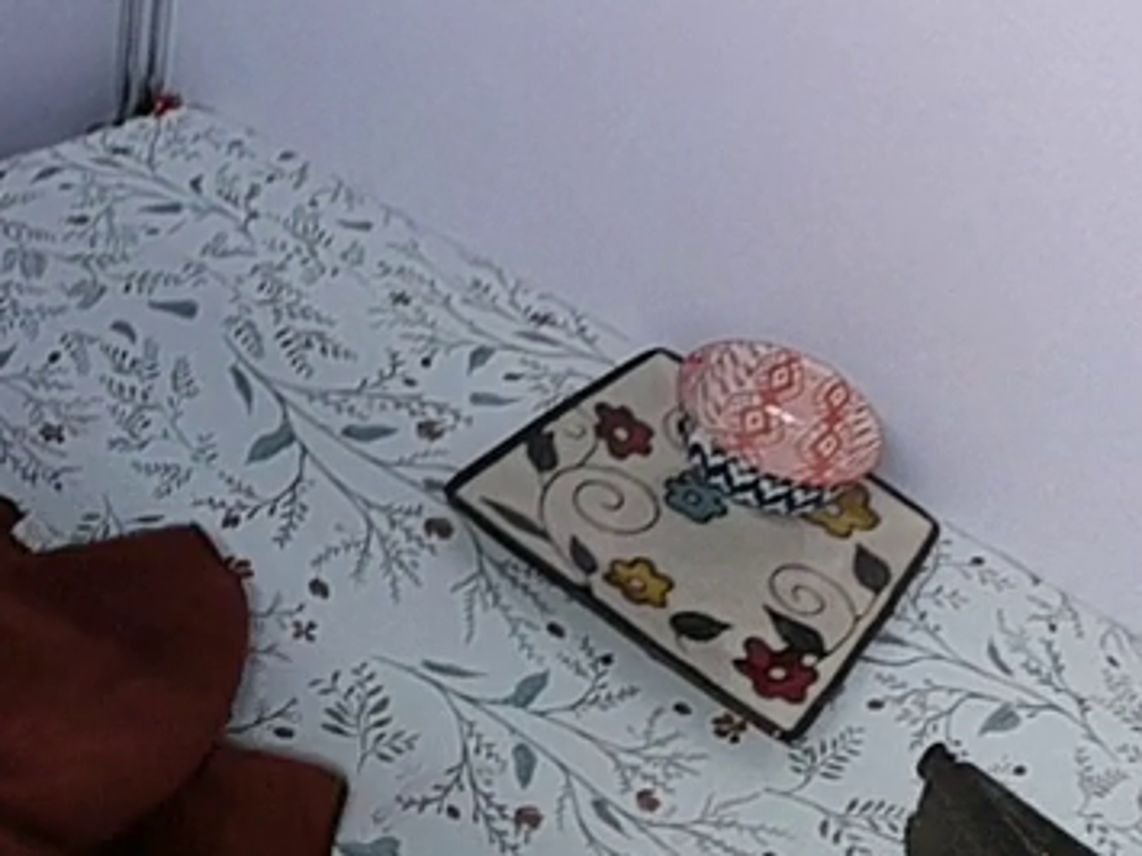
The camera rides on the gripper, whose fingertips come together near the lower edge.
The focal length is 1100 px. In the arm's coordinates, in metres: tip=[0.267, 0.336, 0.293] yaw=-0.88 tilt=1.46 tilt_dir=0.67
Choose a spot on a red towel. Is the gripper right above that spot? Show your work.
Red towel: pixel (53, 687)
Spot straight below the gripper: below the picture
Gap right in the picture ≈ -0.107 m
Gap up in the picture ≈ 0.205 m
Picture right, in the arm's axes = (cos(yaw), sin(yaw)) = (cos(-0.88), sin(-0.88)) = (0.637, -0.771)
Picture up, in the arm's axes = (-sin(yaw), cos(yaw)) = (0.771, 0.637)
Move = gap right × picture right + gap up × picture up = -0.107 × (0.637, -0.771) + 0.205 × (0.771, 0.637) = (0.090, 0.213) m
New position = tip + move = (0.267, 0.336) + (0.090, 0.213) = (0.357, 0.549) m
Distance to move = √(0.090² + 0.213²) = 0.231 m
Lined up (within 0.02 m)? 0.231 ≥ 0.02, so no
